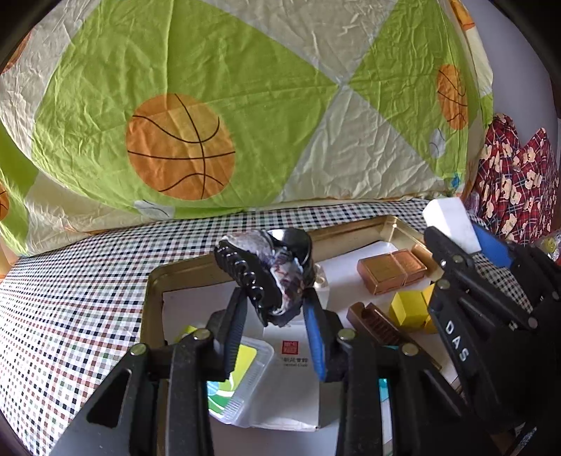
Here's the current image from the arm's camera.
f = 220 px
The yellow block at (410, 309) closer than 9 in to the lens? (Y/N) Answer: Y
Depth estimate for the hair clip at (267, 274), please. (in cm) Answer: The depth is 11.0 cm.
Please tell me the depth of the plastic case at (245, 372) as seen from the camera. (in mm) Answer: About 95 mm from the camera.
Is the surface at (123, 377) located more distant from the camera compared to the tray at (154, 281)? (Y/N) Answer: N
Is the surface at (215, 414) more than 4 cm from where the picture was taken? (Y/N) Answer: Y
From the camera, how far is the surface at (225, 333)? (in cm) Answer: 7.8 cm.
